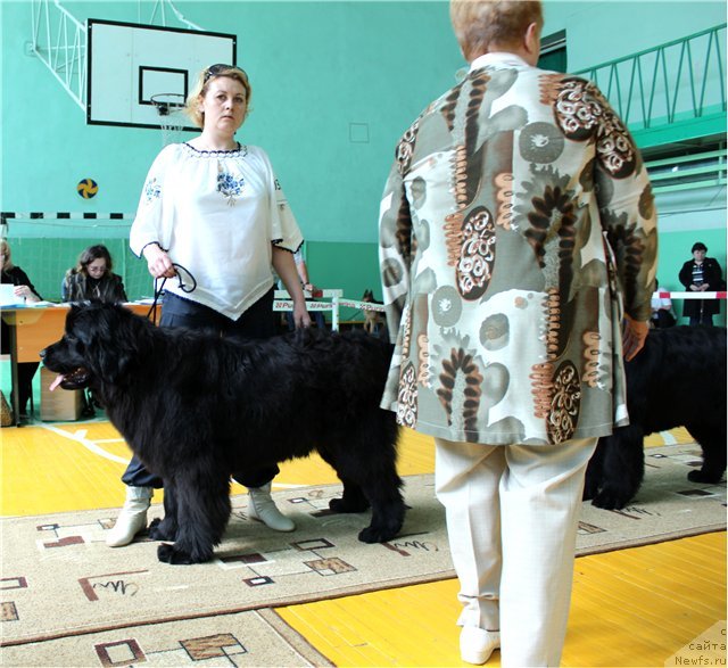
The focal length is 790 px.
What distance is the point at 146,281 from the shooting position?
12055 mm

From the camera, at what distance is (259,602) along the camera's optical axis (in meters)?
2.27

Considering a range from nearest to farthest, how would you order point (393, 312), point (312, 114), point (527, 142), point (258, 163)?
point (527, 142), point (393, 312), point (258, 163), point (312, 114)

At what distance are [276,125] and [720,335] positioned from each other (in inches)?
433

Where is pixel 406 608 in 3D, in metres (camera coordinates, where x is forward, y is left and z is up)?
(2.25, -0.12, -0.78)

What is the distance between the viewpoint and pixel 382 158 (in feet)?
47.1

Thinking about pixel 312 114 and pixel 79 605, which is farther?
pixel 312 114

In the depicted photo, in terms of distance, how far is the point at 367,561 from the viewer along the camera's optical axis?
268 cm

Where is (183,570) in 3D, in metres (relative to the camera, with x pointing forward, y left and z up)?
(2.58, 0.59, -0.77)

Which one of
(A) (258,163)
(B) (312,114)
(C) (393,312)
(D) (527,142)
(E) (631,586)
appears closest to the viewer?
(D) (527,142)

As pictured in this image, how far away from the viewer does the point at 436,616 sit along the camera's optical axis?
7.20 feet

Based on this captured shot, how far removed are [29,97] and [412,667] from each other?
38.9 feet

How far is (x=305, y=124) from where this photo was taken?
13742 mm

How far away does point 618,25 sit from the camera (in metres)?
12.4

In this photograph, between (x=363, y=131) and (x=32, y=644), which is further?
(x=363, y=131)

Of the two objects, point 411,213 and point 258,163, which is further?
point 258,163

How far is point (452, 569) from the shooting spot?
2578 mm

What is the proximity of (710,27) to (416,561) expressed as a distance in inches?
421

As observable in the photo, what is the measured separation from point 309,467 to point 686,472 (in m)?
1.93

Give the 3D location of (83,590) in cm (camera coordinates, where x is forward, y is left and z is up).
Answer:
(238, 84, -77)

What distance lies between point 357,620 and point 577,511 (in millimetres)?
806

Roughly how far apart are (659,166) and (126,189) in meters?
8.13

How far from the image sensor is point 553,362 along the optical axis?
1582 mm
